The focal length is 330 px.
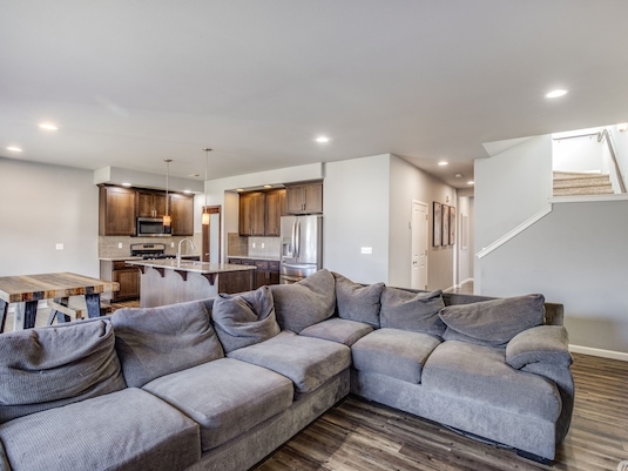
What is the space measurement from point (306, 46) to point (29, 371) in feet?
7.91

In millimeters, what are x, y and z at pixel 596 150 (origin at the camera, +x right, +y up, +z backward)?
(5163, 1538, -5791)

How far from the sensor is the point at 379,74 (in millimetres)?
2594

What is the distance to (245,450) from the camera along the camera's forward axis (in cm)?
185

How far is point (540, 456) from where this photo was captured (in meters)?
1.88

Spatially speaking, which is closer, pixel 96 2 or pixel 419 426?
pixel 96 2

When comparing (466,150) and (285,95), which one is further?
(466,150)

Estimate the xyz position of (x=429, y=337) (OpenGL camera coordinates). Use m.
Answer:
(0.99, -0.87, -2.77)

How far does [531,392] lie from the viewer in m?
1.89

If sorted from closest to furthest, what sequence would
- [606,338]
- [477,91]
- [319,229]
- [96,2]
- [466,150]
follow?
[96,2], [477,91], [606,338], [466,150], [319,229]

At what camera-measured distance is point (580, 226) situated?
3.71 meters

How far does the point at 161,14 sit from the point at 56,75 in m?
1.39

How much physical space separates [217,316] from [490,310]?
2.17m

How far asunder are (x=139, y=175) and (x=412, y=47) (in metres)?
6.12

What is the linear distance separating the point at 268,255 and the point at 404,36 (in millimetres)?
5901

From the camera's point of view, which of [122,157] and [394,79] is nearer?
[394,79]

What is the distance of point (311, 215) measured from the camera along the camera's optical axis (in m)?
6.02

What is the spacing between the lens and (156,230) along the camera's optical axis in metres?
7.30

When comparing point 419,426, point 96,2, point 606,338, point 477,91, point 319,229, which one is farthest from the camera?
point 319,229

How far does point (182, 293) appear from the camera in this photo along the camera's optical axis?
4631 millimetres

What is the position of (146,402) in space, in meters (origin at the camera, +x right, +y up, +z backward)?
(-0.84, -0.84, -1.69)

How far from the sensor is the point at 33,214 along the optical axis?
237 inches

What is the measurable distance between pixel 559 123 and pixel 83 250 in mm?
7959
